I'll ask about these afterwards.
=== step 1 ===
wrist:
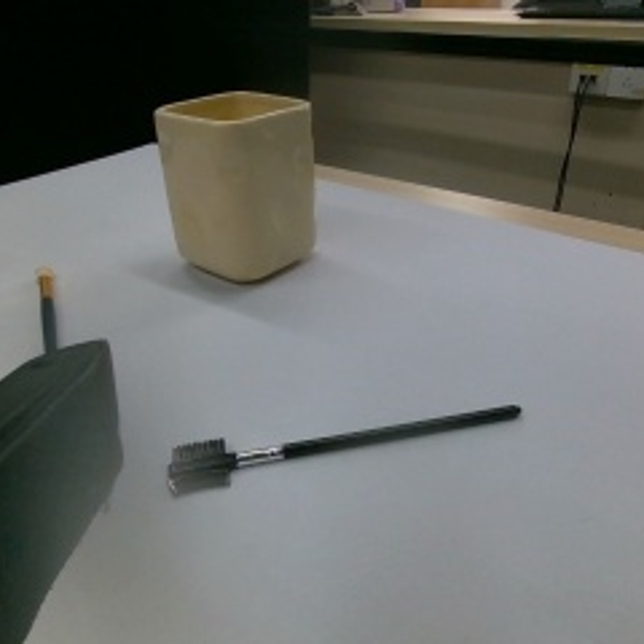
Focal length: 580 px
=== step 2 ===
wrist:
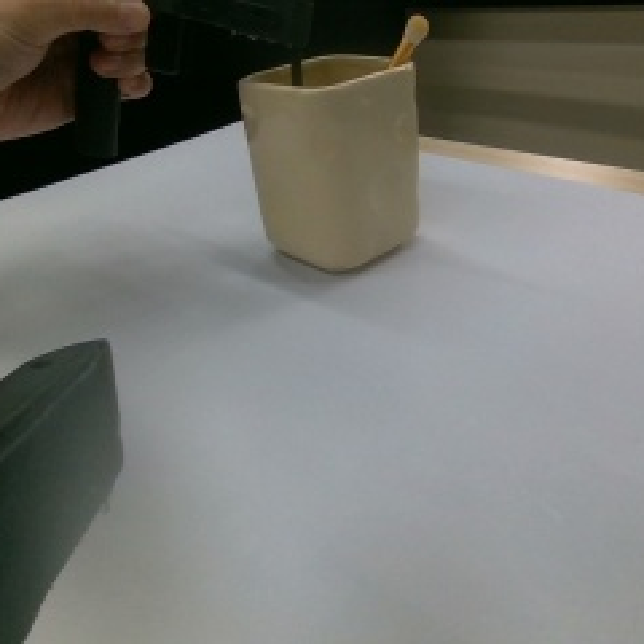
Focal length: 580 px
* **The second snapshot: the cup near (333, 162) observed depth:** 31.3cm
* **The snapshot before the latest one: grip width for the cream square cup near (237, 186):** 9.7cm
